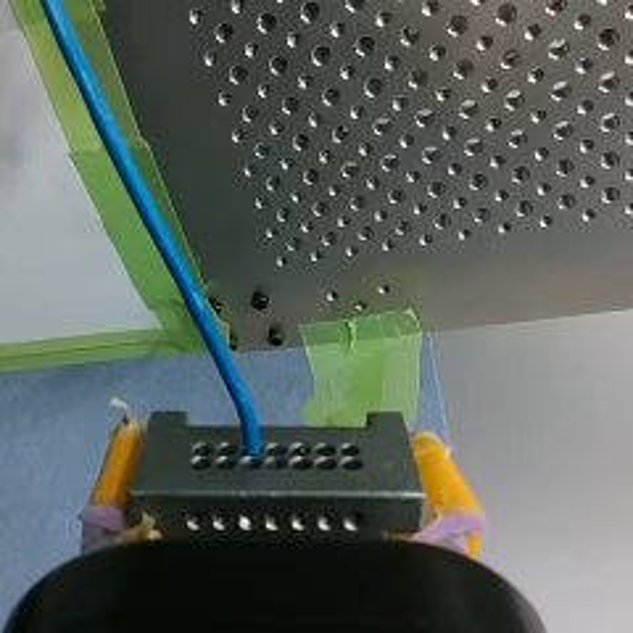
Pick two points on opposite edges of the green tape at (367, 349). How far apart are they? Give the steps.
True size ≈ 6.8 cm
Edge pixels: (312, 369), (418, 369)
Size in the image = 418 - 312 = 106 px
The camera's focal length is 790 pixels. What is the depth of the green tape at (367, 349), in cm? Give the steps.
Depth = focal length × true size / size in the image = 790 × 6.8 / 106 = 50.7 cm
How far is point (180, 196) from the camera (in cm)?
42.6
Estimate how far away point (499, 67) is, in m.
0.353
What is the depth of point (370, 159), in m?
0.394
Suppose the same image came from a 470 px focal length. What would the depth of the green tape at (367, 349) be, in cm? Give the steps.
Depth = focal length × true size / size in the image = 470 × 6.8 / 106 = 30.2 cm
